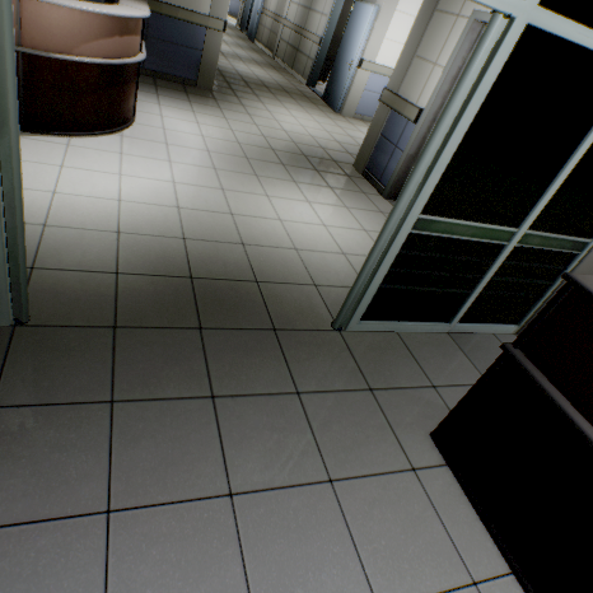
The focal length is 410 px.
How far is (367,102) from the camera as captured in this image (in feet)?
28.6

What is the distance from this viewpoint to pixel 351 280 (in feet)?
11.6

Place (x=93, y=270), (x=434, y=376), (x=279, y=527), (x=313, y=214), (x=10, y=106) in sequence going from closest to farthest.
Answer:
1. (x=10, y=106)
2. (x=279, y=527)
3. (x=93, y=270)
4. (x=434, y=376)
5. (x=313, y=214)

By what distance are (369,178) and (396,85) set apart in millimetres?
1213

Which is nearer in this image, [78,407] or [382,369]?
[78,407]

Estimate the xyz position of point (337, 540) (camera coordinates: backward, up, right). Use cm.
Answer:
(-185, -104, 17)

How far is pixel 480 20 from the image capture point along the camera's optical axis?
4101 mm

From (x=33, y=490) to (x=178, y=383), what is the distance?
30.4 inches

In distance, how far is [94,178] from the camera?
3.44 m

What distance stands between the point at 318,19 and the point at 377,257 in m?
9.85

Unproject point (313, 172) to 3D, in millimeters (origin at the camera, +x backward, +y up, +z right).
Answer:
(-5341, 1660, 217)

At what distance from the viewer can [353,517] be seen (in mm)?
1956

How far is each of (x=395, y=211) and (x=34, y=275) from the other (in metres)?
2.20

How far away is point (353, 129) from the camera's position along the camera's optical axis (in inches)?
315

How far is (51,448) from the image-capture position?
1.69m

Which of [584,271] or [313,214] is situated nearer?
[584,271]

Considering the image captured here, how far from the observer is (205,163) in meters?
4.46

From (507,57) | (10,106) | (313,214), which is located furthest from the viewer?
(313,214)

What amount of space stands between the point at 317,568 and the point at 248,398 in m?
0.81

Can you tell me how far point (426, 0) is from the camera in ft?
15.6

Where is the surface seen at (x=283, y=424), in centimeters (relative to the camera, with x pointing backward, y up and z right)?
(-220, -66, -8)

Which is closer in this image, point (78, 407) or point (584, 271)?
point (78, 407)

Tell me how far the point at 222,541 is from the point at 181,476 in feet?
1.00
